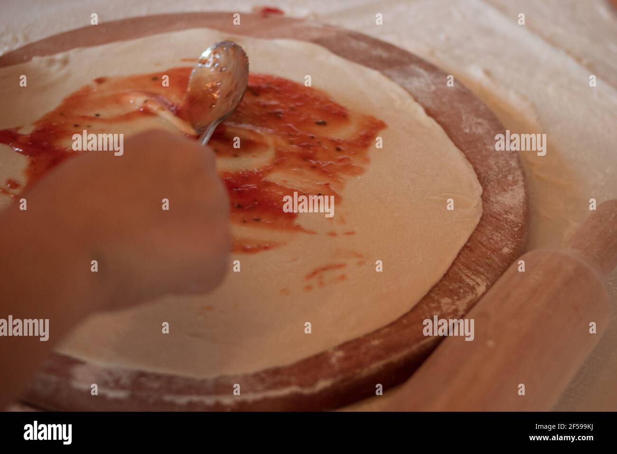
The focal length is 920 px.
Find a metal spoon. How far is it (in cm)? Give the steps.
Position in the image: (215, 86)
Edge pixels: (199, 141), (232, 42)
Size in pixels = √((232 − 199)² + (141 − 42)²) = 104 px
Real size ≈ 6.5 cm
Distance from the camera = focal length × real size ÷ size in pixels = 920 × 6.5 ÷ 104 = 57.5 cm
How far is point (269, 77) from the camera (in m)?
0.62
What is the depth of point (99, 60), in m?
0.62
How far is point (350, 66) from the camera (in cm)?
64.4
